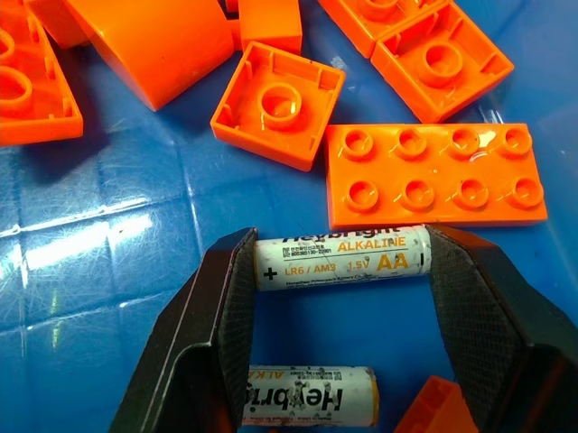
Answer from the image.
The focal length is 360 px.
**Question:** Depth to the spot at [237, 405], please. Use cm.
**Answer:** 6.8 cm.

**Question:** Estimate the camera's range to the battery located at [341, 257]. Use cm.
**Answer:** 9.7 cm.

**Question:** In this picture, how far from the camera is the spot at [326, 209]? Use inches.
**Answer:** 4.4 in.

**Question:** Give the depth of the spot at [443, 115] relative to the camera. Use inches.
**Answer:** 4.4 in.

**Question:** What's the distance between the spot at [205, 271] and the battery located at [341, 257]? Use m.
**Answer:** 0.039 m.

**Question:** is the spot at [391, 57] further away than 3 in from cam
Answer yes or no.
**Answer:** Yes.

